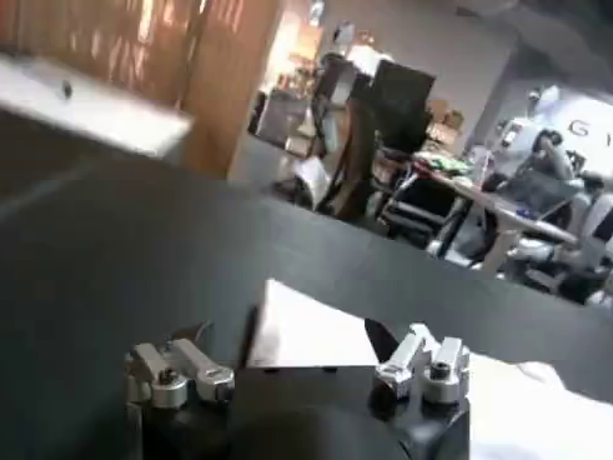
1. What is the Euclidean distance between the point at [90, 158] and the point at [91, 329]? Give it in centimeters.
33.4 centimeters
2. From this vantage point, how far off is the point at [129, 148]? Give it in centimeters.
59.4 centimeters
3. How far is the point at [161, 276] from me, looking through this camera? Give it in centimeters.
32.0 centimeters
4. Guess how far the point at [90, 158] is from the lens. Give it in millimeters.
500 millimeters
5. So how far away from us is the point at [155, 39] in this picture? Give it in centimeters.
117.3 centimeters
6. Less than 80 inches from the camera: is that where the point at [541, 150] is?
no
